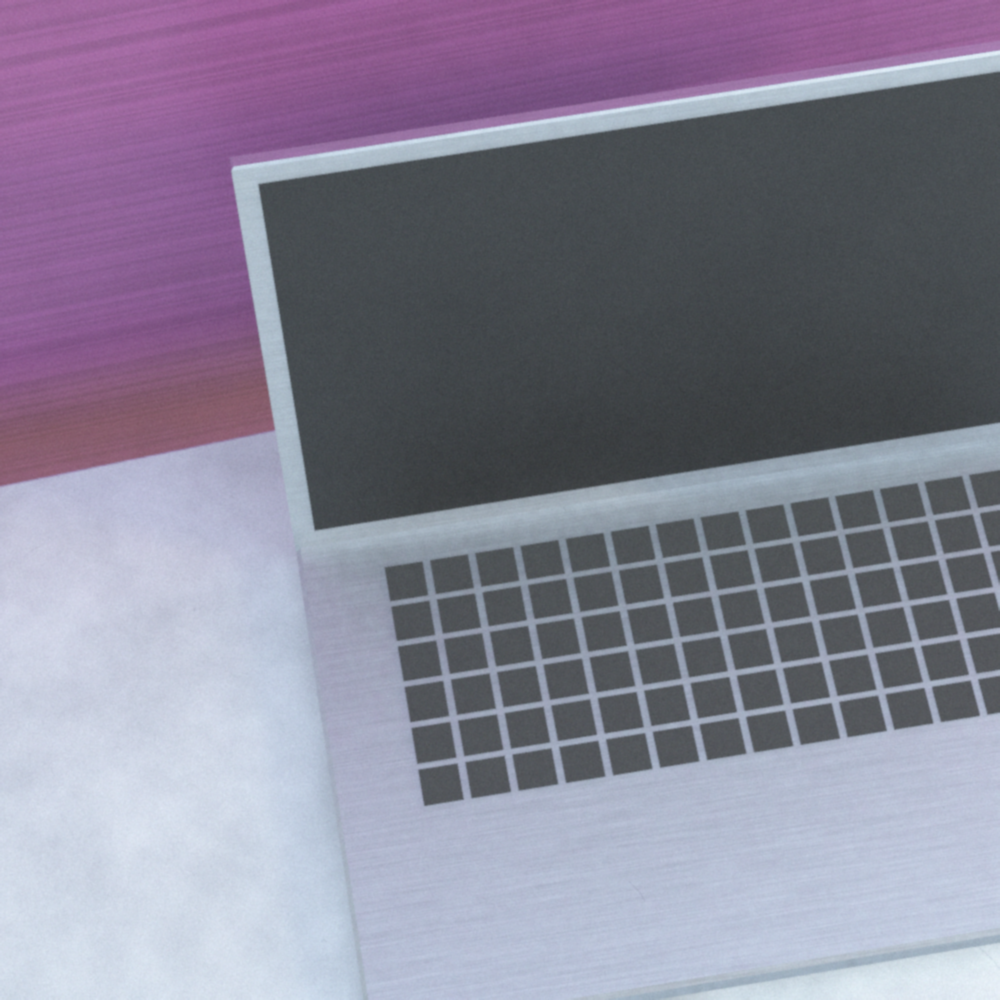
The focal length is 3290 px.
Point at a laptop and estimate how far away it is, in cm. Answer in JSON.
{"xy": [651, 526], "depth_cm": 136.9}
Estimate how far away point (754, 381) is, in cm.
134.1
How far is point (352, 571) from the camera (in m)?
1.363
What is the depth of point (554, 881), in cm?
128.6
